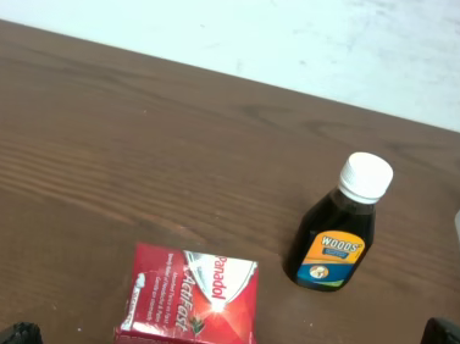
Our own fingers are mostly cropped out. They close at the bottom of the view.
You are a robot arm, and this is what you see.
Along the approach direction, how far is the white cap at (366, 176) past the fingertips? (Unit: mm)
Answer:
160
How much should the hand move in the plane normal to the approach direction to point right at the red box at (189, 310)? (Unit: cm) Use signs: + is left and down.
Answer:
2, 9
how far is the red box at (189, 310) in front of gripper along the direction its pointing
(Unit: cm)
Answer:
11
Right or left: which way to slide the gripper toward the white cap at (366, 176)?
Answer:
right
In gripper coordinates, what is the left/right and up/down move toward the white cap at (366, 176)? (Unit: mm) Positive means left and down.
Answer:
-91, 24
